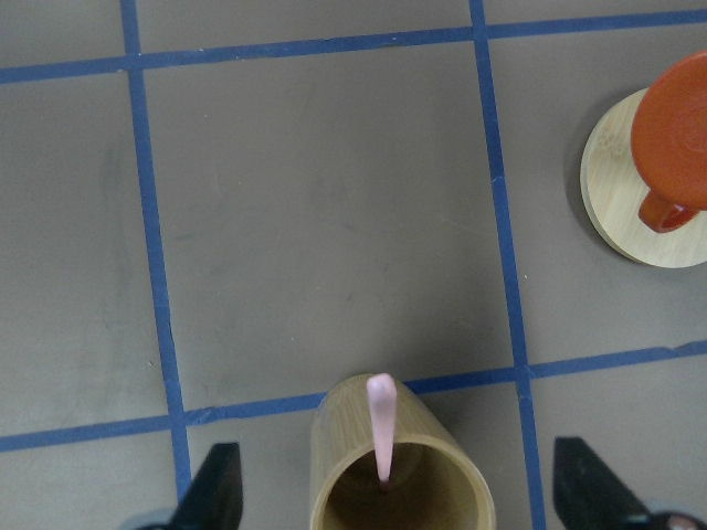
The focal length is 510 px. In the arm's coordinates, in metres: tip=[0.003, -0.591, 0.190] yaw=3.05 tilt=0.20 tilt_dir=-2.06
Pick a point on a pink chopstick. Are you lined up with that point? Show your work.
Pink chopstick: pixel (381, 424)
Where the gripper would land: (385, 433)
Offset right in the picture: about -0.004 m
Offset up in the picture: about 0.006 m
Picture right, in the arm's axes = (cos(yaw), sin(yaw)) = (cos(3.05), sin(3.05)) = (-0.996, 0.091)
Picture up, in the arm's axes = (-sin(yaw), cos(yaw)) = (-0.091, -0.996)
Move = offset right * picture right + offset up * picture up = -0.004 * (-0.996, 0.091) + 0.006 * (-0.091, -0.996) = (0.003, -0.006) m
Goal = tip + move = (0.003, -0.591) + (0.003, -0.006) = (0.006, -0.597) m
Length of the move = sqrt(0.003^2 + (-0.006)^2) = 0.007 m
Lined up (within 0.02 m)? 0.007 < 0.02, so yes
